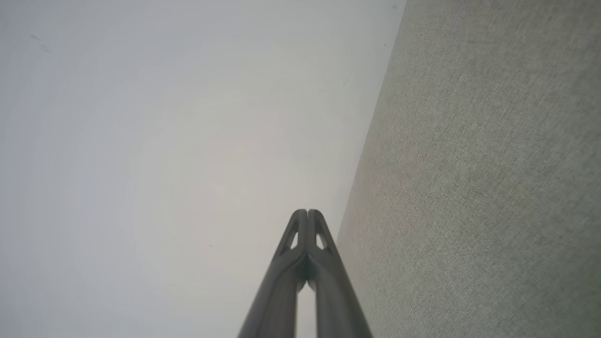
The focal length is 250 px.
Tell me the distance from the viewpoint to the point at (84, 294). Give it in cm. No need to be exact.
Approximately 66 centimetres.
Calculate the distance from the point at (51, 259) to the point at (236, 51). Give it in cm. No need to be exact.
Approximately 68 centimetres.
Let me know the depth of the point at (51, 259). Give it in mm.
Approximately 606 millimetres.
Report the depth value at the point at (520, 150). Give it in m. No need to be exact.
Approximately 0.13 metres.
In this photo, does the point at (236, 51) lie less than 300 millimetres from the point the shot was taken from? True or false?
False.
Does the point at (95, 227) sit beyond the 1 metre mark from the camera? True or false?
False.
